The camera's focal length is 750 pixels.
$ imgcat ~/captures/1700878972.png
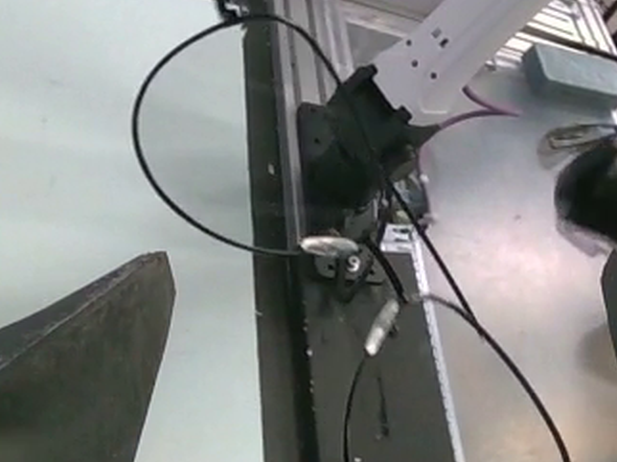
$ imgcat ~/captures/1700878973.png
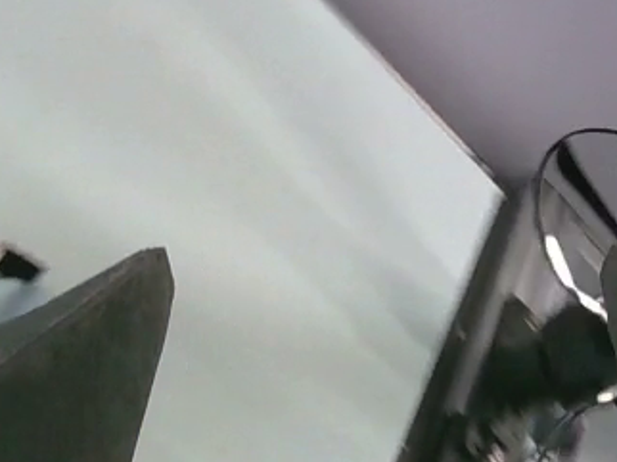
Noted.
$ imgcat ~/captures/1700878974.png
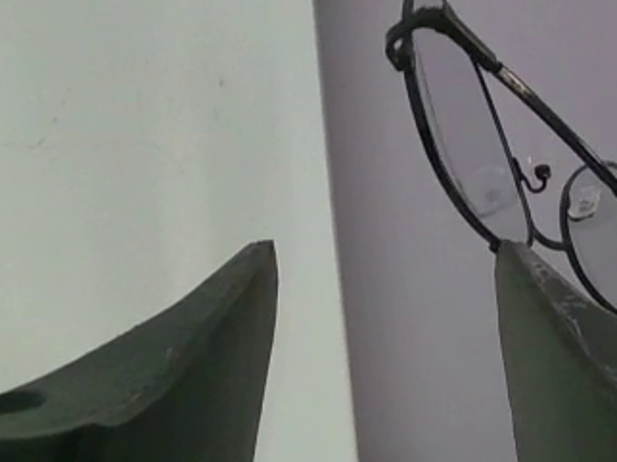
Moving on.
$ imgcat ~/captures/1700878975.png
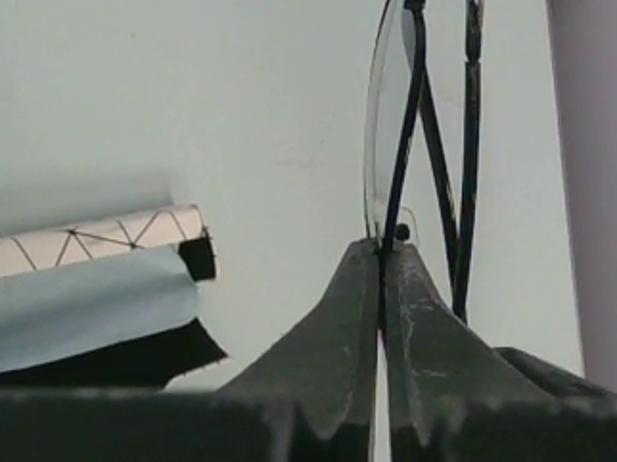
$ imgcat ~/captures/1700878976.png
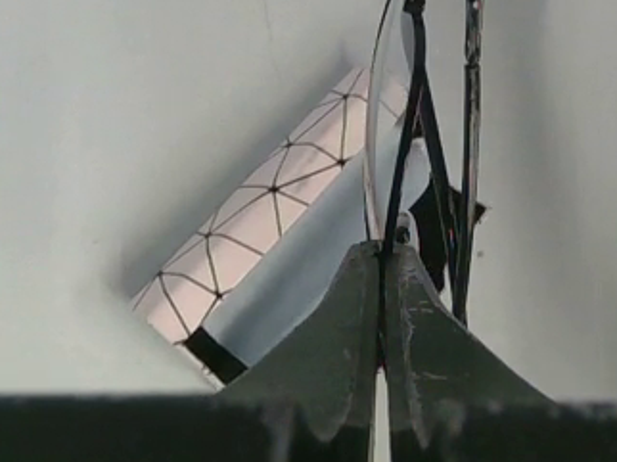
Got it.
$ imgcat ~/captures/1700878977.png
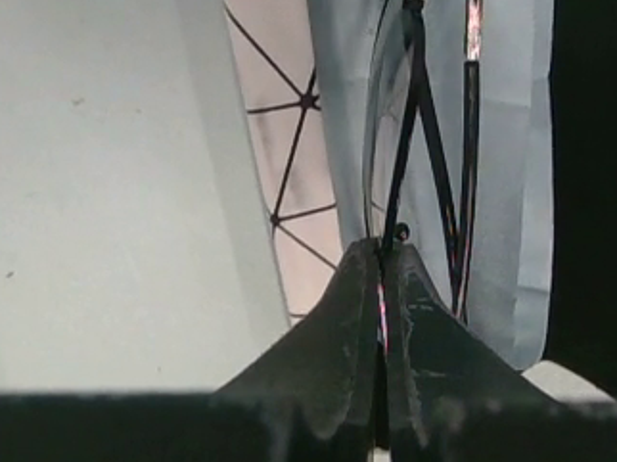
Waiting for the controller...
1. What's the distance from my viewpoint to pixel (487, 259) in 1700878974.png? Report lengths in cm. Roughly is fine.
80
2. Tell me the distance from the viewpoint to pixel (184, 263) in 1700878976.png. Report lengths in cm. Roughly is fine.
35
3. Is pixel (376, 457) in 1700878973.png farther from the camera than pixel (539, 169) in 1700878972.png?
No
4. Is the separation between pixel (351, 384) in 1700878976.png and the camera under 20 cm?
Yes
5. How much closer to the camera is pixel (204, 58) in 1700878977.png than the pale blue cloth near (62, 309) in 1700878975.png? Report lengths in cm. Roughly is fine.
26
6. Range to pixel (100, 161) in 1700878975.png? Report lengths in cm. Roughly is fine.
47
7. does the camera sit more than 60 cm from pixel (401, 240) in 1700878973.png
Yes
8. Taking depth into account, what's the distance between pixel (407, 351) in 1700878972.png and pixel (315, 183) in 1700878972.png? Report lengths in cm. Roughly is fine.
18
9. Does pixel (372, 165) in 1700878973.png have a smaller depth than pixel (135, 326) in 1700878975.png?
No
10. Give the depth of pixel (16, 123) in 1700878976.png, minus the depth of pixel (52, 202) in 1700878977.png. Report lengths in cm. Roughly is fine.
9
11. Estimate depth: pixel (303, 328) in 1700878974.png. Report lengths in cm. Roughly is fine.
76
